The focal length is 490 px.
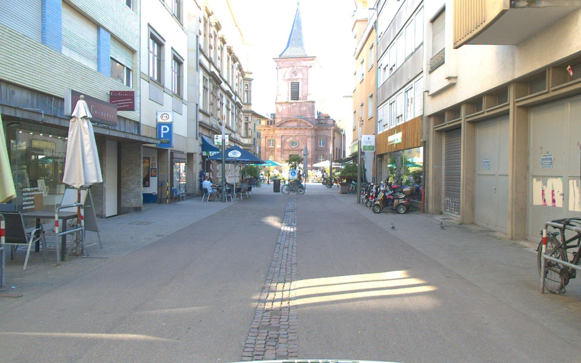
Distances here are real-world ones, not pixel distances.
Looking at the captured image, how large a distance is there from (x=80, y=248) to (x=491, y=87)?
1067 centimetres

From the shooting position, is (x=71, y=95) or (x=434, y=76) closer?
(x=71, y=95)

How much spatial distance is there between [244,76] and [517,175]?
47.0 m

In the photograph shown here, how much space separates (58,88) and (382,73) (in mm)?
21464

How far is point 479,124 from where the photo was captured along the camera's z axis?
50.1 ft

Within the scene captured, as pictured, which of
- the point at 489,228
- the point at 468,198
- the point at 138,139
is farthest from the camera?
the point at 138,139

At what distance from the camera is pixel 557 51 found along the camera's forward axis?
9.68m

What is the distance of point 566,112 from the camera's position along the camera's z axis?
10.3m

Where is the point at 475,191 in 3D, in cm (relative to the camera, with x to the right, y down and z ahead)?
(568, 39, 1539)

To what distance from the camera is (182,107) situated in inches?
1038

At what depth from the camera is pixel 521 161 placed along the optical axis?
1184 centimetres

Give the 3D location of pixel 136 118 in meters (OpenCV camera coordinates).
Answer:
(-6.04, -2.17, 18.55)

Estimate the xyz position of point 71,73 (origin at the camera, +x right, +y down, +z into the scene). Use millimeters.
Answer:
(-6040, -2701, 13171)

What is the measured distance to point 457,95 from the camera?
15.7 m

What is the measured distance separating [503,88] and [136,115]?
12850 millimetres

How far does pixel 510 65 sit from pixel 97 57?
39.3 ft

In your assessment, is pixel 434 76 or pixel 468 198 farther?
pixel 434 76

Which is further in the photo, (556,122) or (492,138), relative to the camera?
(492,138)

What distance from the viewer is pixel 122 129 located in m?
17.4

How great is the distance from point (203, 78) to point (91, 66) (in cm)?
1766

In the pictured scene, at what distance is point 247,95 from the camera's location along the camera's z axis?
57751 millimetres

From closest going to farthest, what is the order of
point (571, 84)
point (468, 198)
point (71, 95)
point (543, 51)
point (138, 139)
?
point (571, 84) → point (543, 51) → point (71, 95) → point (468, 198) → point (138, 139)

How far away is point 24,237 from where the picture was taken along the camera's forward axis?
7.74m
